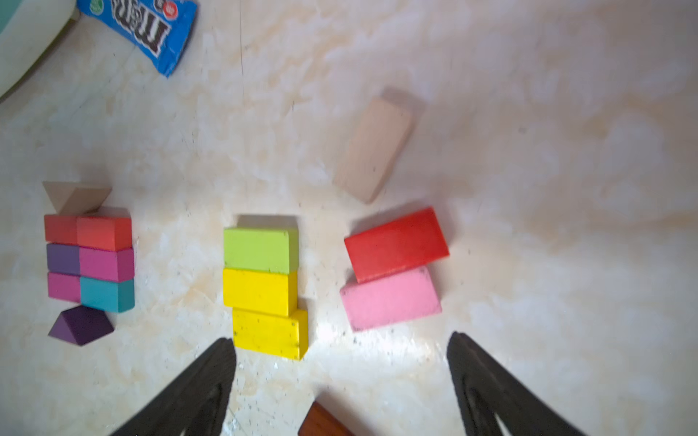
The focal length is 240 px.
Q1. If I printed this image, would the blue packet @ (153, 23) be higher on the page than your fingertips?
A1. Yes

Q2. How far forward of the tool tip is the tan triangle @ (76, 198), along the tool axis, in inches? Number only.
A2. 6

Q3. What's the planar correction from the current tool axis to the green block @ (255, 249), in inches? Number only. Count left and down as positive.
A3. (+3, +1)

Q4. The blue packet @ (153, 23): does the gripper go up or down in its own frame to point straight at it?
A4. up

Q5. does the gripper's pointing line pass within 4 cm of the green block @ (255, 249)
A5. No

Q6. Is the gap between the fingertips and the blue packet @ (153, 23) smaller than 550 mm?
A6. Yes

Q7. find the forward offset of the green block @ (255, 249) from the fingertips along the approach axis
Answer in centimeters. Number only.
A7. 9

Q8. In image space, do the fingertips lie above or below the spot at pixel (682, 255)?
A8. Below

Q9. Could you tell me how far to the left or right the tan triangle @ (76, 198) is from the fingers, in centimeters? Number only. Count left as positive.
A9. +26

